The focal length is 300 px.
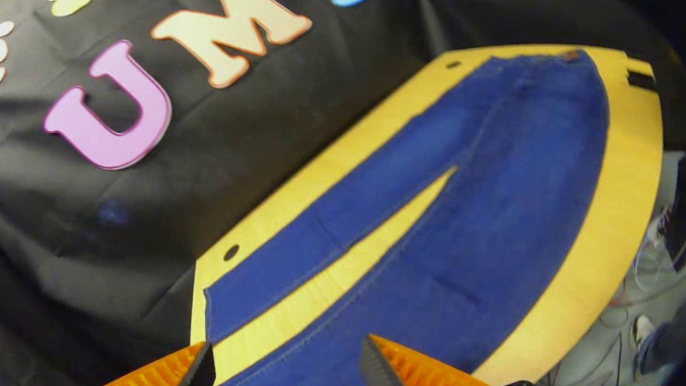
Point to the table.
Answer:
(615, 235)

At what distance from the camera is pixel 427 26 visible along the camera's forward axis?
0.910m

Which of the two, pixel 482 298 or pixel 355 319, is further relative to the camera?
pixel 355 319

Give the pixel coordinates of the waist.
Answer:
(564,65)

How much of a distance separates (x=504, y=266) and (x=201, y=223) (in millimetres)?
735

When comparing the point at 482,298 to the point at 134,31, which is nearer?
the point at 482,298

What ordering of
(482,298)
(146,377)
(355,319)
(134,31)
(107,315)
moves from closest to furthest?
(146,377), (482,298), (355,319), (134,31), (107,315)

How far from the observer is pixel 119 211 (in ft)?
1.964

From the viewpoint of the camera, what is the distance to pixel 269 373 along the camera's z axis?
0.949 ft

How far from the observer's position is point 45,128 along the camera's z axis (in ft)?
1.425

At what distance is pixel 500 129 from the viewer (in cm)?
42.5

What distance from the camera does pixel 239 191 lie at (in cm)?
75.6

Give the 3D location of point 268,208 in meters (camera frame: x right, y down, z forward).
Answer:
(-0.196, 0.045, 0.758)

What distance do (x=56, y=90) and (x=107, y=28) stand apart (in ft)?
0.726

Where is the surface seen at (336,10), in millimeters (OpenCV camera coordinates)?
(16, -616, 727)

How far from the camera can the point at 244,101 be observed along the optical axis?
2.231 feet

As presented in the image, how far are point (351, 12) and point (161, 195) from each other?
817 mm

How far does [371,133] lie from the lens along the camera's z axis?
0.736 m

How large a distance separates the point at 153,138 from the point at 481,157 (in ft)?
2.245
